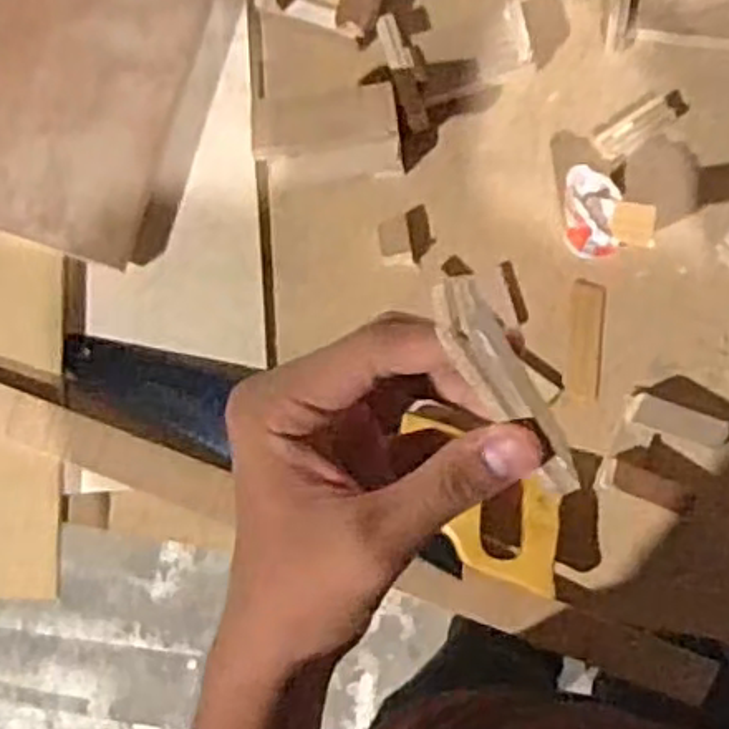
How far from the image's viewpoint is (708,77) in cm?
72.6

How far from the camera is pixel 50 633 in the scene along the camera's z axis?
5.060ft

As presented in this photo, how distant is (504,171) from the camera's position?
0.746 m

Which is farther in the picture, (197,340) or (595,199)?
(197,340)

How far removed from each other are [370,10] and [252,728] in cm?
58.1

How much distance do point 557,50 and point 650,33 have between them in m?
0.070

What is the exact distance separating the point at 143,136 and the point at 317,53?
154 millimetres

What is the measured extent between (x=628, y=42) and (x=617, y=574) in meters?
0.405

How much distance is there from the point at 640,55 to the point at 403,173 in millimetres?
202

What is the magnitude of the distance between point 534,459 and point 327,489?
6.8cm

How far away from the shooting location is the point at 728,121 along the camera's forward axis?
0.723 meters

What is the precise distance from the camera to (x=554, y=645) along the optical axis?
2.211 feet

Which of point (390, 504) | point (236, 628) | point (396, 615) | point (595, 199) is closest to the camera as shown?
point (390, 504)

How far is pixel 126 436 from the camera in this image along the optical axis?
745 millimetres

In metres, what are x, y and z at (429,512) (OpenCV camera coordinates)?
(0.020, 0.046, 0.285)

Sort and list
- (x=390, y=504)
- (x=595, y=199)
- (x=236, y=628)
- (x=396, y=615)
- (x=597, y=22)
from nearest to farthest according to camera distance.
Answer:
(x=390, y=504)
(x=236, y=628)
(x=595, y=199)
(x=597, y=22)
(x=396, y=615)

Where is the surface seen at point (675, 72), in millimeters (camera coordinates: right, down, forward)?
(239, -222, 733)

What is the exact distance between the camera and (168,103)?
75.7 centimetres

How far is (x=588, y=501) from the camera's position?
0.697 m

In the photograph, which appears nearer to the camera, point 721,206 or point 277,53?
point 721,206

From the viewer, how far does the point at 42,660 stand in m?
1.532

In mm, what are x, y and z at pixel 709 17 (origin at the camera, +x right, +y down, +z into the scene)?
(261, -259, 721)
